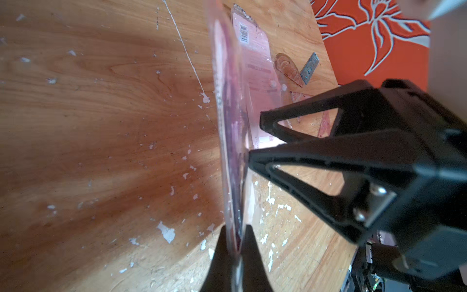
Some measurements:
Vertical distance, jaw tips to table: 8.2 cm
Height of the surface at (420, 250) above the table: 14.9 cm
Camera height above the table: 16.5 cm
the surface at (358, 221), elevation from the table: 12.8 cm
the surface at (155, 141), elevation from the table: 0.0 cm
